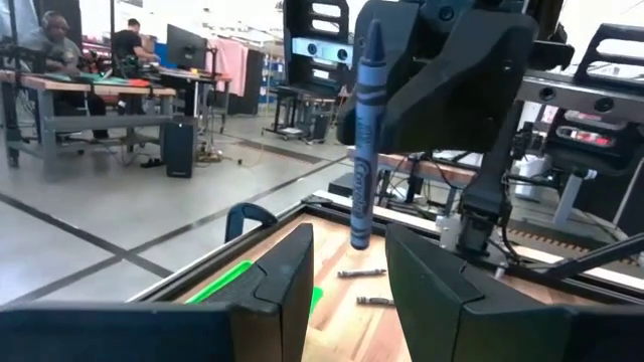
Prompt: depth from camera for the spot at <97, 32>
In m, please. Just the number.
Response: 3.904

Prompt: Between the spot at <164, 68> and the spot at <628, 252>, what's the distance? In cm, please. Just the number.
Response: 449.6

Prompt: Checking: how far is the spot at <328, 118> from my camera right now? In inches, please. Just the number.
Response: 236.5

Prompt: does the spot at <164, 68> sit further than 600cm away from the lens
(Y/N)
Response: N.

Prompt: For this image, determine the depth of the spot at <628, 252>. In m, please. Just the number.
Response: 0.542

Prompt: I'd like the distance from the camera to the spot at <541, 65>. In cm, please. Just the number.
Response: 13.9

